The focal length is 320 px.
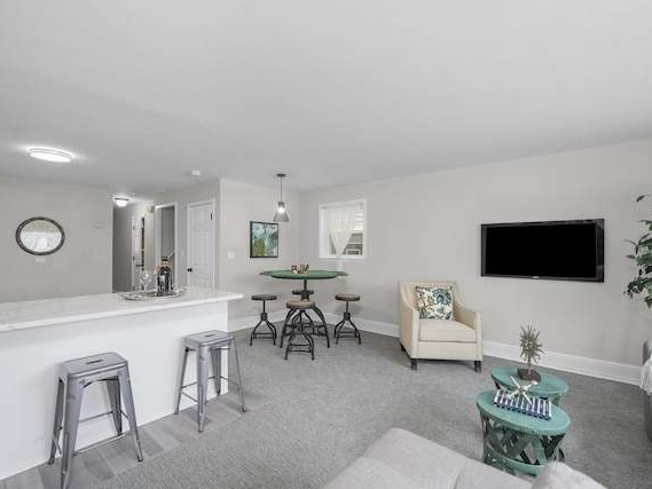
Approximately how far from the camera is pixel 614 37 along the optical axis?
67.4 inches

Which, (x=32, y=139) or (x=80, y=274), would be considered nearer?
(x=32, y=139)

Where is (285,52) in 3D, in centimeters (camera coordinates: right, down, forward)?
(-23, -108, 178)

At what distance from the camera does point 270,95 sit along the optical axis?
7.48 feet

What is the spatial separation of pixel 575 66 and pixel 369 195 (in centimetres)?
334

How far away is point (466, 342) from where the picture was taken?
3.46 metres

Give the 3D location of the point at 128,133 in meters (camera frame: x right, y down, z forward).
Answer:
(-1.88, -1.06, 2.99)

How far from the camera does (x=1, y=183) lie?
4.67m

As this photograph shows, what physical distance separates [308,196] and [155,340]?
13.4 ft

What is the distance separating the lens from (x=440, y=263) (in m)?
4.45

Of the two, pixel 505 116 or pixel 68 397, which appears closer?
pixel 68 397

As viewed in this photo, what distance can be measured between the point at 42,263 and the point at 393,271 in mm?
5614

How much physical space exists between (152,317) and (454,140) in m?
3.18

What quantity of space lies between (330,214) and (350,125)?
2941 millimetres

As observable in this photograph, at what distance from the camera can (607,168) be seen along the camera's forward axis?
11.2ft

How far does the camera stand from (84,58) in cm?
182

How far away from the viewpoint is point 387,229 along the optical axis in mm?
4989

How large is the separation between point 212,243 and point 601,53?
187 inches

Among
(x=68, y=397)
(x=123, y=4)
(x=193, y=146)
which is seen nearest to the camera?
(x=123, y=4)

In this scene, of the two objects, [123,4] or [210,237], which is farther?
[210,237]

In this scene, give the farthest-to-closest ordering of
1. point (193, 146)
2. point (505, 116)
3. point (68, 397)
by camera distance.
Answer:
point (193, 146)
point (505, 116)
point (68, 397)

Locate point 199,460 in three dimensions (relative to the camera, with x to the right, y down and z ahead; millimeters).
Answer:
(-777, 1332, 1945)

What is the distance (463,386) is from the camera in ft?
10.2
